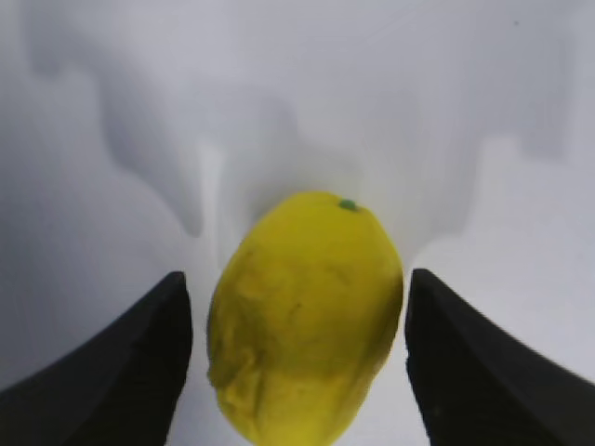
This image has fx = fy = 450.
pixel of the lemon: (307, 316)
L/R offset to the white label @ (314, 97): white label not found
